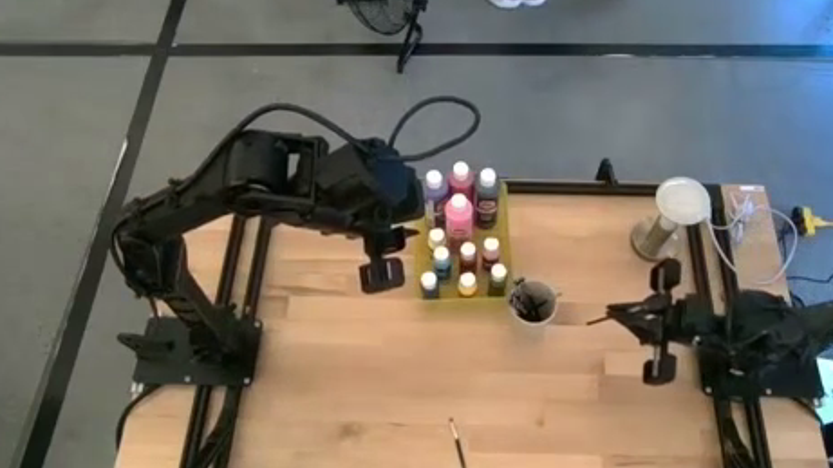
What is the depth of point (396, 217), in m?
0.623
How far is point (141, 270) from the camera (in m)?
0.650
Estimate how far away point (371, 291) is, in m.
0.668
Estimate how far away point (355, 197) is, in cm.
55.0
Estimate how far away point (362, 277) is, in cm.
67.1
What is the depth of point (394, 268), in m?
0.654
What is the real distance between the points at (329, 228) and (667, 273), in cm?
50.5
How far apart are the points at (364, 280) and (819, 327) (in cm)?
66.0
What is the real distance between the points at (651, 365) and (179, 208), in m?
0.662
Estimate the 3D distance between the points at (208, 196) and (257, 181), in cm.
5.3
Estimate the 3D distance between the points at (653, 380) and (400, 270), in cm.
40.9
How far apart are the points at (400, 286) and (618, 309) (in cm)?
36.1
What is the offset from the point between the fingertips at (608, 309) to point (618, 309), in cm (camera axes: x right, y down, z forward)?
1.6, 0.0, 0.0
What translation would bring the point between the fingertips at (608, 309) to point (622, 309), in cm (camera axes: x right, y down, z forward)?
2.1, 0.0, 0.0
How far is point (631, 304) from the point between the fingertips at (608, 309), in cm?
3.5
